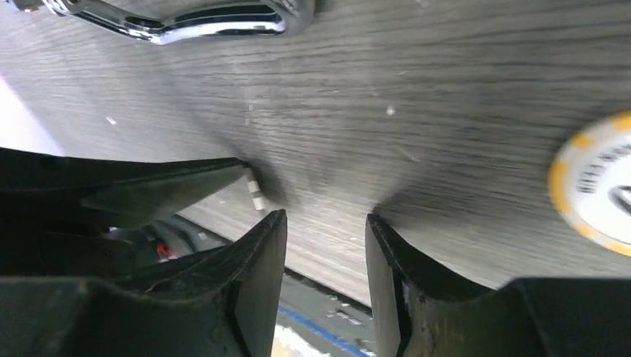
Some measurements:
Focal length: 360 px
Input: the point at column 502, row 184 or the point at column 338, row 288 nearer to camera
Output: Between the point at column 502, row 184 and the point at column 338, row 288, the one more in the foreground is the point at column 502, row 184.
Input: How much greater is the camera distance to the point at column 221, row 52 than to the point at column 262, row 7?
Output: The point at column 221, row 52 is farther from the camera than the point at column 262, row 7 by 36 mm.
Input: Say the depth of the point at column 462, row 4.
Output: The photo places the point at column 462, row 4 at a depth of 77 mm.
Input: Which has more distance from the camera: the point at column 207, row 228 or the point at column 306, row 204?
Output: For the point at column 306, row 204 versus the point at column 207, row 228, the deeper object is the point at column 207, row 228.
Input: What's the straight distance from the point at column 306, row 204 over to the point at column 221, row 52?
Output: In the real scene, the point at column 306, row 204 and the point at column 221, row 52 are separated by 78 mm, point to point.
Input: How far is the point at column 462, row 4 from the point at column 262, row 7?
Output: Straight-line distance, the point at column 462, row 4 to the point at column 262, row 7: 59 mm.
